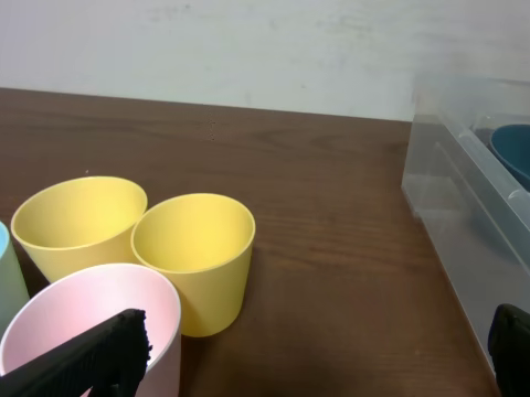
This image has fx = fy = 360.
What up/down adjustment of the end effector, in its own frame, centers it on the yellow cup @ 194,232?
2.8 in down
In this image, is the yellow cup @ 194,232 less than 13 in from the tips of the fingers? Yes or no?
Yes
